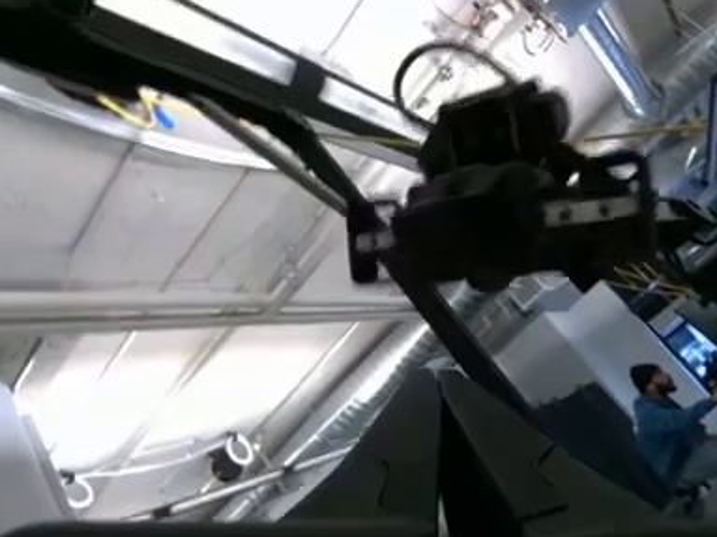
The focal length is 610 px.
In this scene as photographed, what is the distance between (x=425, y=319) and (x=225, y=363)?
373.0cm

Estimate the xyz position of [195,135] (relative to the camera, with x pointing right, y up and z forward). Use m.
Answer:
(-0.750, 0.613, 2.875)

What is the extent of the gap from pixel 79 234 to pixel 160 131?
24.09 inches

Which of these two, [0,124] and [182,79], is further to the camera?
[0,124]

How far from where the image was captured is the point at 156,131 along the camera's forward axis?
2728mm

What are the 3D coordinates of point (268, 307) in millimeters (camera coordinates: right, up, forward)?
(-567, -255, 3907)

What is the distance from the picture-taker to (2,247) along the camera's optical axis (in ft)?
8.712

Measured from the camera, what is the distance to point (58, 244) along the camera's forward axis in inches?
111.12

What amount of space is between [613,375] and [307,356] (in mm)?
2518

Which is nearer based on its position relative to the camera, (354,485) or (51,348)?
(354,485)

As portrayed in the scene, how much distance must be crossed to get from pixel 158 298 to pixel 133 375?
0.794 meters

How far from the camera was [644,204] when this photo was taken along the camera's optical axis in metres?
0.300

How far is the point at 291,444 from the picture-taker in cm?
559.8

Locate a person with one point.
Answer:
(661, 414)

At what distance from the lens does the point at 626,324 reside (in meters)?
4.912

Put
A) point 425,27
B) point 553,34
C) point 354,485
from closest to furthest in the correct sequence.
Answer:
1. point 354,485
2. point 425,27
3. point 553,34

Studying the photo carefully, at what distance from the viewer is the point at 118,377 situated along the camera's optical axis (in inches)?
149.87

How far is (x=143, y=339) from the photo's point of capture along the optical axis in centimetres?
370.3
